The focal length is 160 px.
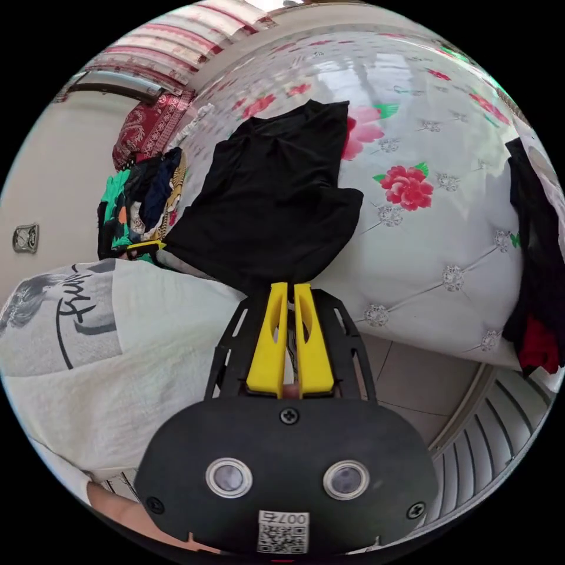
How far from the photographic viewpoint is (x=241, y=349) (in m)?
0.07

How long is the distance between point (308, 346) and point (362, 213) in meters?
0.24

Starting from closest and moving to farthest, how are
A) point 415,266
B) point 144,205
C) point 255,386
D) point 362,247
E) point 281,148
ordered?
point 255,386 < point 415,266 < point 362,247 < point 281,148 < point 144,205

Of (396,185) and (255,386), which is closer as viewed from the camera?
(255,386)

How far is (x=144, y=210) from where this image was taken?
668 mm

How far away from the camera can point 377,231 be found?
0.711 ft

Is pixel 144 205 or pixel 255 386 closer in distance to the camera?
pixel 255 386

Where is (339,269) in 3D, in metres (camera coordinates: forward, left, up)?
(0.249, -0.089, 0.032)

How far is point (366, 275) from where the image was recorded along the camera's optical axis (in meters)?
0.23

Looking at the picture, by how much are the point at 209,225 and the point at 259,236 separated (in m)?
0.19

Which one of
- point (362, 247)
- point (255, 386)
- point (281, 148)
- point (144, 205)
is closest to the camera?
point (255, 386)

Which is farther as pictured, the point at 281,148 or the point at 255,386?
the point at 281,148

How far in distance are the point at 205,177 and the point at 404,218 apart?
2.044 ft

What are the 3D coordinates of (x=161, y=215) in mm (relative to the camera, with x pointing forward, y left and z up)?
(671, 631, 384)

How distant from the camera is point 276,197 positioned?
306 mm

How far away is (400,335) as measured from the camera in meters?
0.21

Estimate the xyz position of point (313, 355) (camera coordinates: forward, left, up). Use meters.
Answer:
(0.069, -0.014, -0.029)

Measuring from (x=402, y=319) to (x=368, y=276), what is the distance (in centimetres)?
8.3

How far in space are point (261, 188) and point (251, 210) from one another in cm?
5.7

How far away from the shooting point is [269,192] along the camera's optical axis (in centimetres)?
31.9

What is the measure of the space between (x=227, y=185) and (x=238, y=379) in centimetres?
48.8

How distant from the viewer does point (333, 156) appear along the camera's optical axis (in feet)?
0.79

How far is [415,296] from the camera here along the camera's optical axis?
18.9cm
